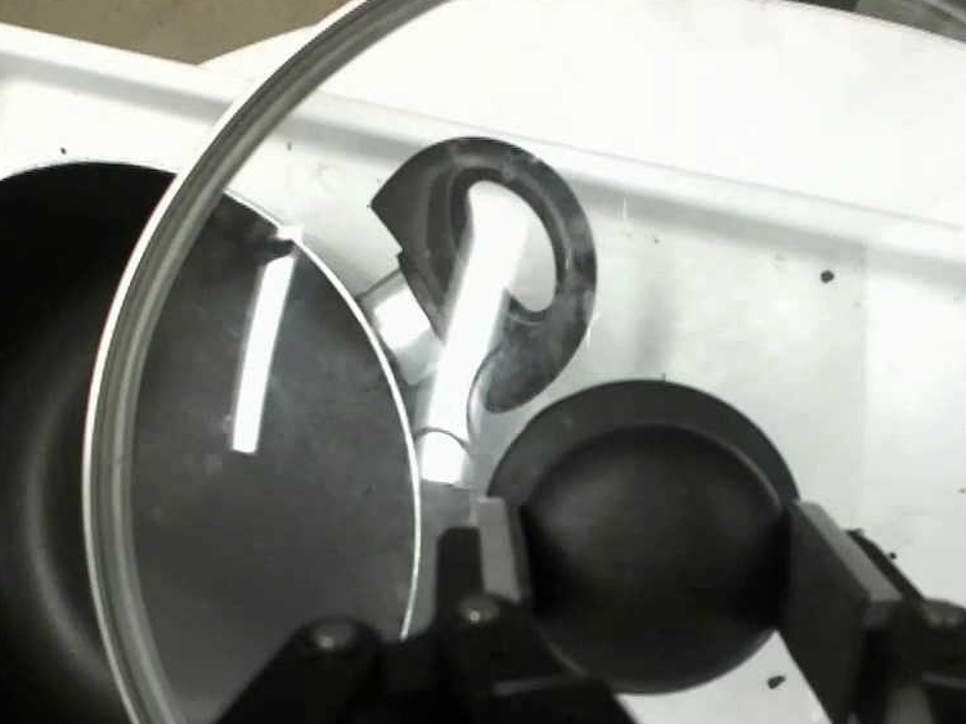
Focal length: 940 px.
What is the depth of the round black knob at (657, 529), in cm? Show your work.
Actual size: about 5.7 cm
Endpoints: (606, 383), (710, 680)
Apparent size = sqrt((710 - 606)^2 + (680 - 383)^2) = 315 px
Depth = focal length * actual size / apparent size = 940 * 5.7 / 315 = 17.0 cm
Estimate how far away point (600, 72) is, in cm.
38.0
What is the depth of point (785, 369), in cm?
36.4
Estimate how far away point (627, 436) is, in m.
0.168
